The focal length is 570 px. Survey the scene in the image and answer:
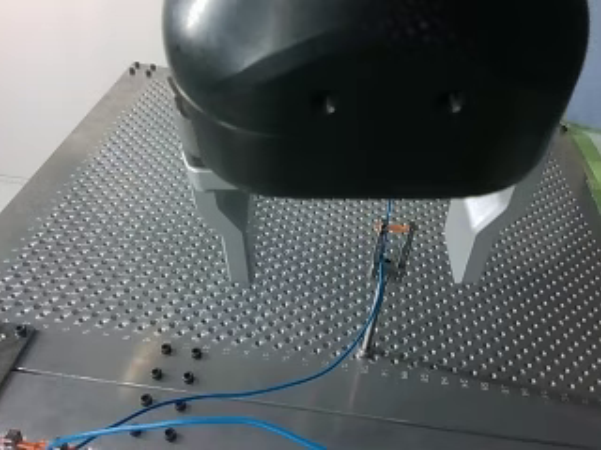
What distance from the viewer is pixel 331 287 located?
654mm

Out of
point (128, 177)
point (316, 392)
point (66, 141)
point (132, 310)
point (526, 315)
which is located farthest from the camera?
point (66, 141)

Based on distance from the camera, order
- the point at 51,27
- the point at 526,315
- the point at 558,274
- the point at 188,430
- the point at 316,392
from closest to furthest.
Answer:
the point at 188,430 → the point at 316,392 → the point at 526,315 → the point at 558,274 → the point at 51,27

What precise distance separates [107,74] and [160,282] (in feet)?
3.78

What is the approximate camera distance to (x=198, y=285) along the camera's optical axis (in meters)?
0.64

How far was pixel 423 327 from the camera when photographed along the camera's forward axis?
2.026 ft

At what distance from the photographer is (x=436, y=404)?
0.54 metres

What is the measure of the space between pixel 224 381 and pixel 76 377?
0.443 ft

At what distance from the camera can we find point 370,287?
2.165 feet

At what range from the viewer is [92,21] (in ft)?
4.98

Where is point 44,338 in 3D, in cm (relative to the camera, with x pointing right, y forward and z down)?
(-24.9, 55.9, 11.1)

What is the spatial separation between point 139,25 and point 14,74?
0.42m

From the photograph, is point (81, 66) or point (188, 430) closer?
point (188, 430)

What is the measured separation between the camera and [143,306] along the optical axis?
0.60 m

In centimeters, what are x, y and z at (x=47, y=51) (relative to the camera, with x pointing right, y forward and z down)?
(-68.7, 158.8, -47.2)

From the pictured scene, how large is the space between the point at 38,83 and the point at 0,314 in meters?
1.26

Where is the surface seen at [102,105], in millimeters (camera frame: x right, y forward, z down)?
(-324, 951, -195)

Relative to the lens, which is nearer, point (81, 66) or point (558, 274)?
point (558, 274)

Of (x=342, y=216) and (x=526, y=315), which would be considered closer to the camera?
(x=526, y=315)

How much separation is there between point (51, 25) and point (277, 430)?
4.626 ft

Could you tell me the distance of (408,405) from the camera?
0.53 m

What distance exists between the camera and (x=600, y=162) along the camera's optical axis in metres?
0.96

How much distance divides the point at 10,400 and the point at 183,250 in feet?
0.81
